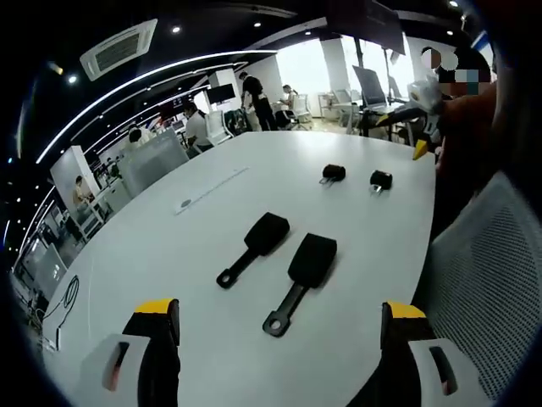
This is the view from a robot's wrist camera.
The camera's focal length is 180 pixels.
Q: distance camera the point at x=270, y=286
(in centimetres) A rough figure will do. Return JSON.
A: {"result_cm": 25}
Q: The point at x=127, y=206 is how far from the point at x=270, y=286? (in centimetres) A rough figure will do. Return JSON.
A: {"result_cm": 95}
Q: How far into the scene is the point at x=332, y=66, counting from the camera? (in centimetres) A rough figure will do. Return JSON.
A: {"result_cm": 267}
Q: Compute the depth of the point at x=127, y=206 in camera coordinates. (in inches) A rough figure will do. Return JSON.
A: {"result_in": 28}
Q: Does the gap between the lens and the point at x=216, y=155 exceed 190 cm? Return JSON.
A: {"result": false}
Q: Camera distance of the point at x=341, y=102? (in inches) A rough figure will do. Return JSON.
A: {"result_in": 78}
